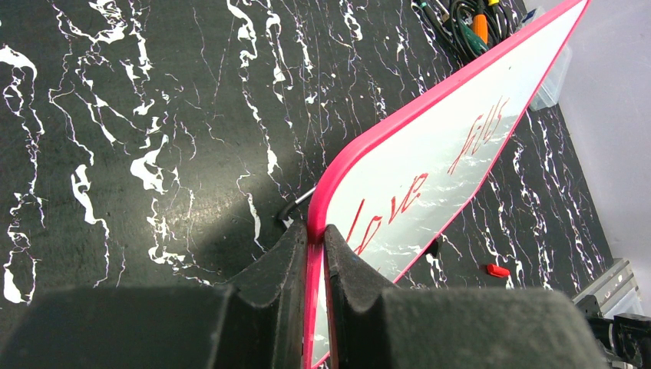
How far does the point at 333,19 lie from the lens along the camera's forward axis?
0.460 m

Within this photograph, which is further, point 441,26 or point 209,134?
point 441,26

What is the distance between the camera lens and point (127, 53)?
32.0 cm

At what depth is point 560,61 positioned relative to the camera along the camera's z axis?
694 mm

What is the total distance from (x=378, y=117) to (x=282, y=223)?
0.687 feet

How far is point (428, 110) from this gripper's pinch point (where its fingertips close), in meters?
0.076

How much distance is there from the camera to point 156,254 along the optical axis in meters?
0.297

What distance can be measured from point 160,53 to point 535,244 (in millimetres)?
646

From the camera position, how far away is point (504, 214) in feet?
1.829

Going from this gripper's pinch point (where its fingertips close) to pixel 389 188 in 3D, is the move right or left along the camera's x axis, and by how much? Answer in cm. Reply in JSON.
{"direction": "right", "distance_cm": 4.0}

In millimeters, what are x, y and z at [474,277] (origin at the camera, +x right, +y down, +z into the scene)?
(231, 134, 490)

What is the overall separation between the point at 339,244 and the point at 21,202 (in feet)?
0.929

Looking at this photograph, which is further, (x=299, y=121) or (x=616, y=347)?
(x=616, y=347)

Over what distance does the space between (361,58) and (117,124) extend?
32.4 cm

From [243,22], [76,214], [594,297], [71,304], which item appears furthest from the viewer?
[594,297]

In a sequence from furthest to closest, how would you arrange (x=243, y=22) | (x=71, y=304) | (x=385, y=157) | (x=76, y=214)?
(x=243, y=22) > (x=76, y=214) > (x=385, y=157) > (x=71, y=304)

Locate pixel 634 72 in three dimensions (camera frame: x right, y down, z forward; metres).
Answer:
(0.628, -0.230, 0.654)

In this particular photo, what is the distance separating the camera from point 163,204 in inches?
12.12

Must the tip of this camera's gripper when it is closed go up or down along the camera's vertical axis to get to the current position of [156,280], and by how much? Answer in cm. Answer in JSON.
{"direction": "down", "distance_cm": 6.4}

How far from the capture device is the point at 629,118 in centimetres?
67.4

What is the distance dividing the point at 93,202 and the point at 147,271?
7.5 centimetres

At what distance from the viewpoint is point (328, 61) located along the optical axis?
0.440 metres

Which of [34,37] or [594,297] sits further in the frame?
[594,297]

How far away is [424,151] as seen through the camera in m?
0.187

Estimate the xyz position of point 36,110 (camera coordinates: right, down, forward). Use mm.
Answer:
(-238, -65, 276)

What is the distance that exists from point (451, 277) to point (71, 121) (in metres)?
0.479

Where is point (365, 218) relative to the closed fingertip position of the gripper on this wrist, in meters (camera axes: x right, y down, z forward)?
(0.027, -0.001, 0.027)
